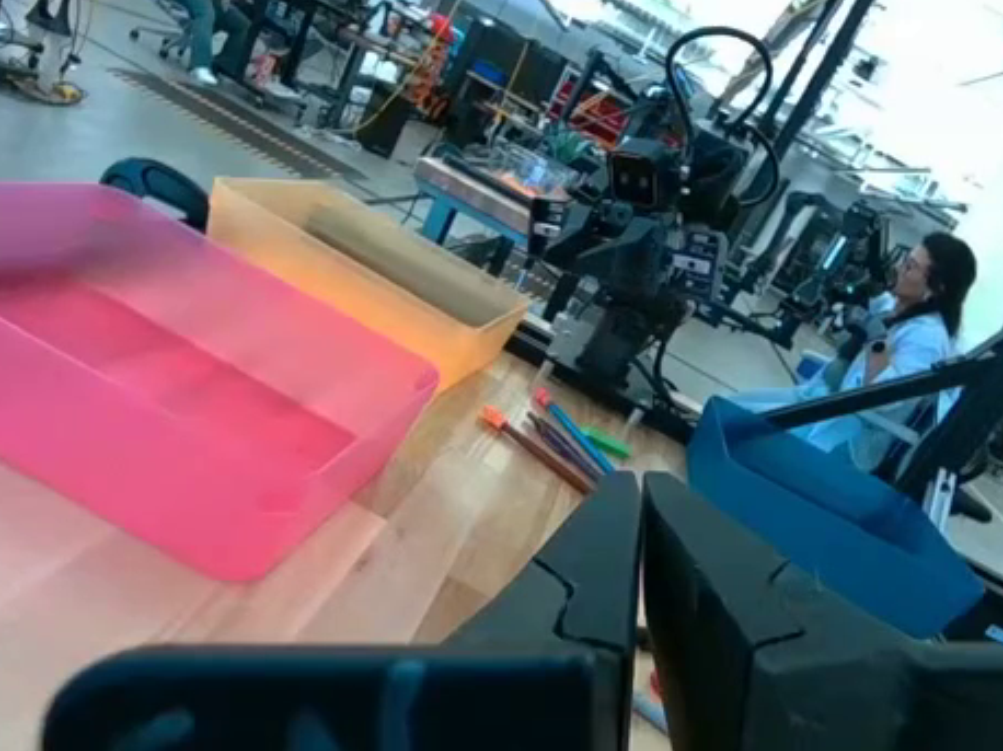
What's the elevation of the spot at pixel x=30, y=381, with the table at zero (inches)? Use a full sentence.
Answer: Measured up from the table, the spot at pixel x=30, y=381 is at 2 inches.
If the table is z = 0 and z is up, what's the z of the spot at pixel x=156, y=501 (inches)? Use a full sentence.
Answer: The spot at pixel x=156, y=501 is 1 inch above the table.
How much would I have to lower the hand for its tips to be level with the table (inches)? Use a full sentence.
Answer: To bring its tips level with the table, the hand must descend 8 inches.
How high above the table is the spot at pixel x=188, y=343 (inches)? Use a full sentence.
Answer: Relative to the table, the height of the spot at pixel x=188, y=343 is 0 inches.
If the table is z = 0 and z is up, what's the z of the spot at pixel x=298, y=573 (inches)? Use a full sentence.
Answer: Relative to the table, the height of the spot at pixel x=298, y=573 is 0 inches.
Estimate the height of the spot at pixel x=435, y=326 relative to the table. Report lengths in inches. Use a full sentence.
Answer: The spot at pixel x=435, y=326 is 2 inches above the table.
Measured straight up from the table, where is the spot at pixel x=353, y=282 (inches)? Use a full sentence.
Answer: Relative to the table, the height of the spot at pixel x=353, y=282 is 2 inches.
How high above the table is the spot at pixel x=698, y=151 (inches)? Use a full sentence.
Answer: The spot at pixel x=698, y=151 is 10 inches above the table.
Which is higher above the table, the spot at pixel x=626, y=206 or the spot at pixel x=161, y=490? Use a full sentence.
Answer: The one that's higher is the spot at pixel x=626, y=206.
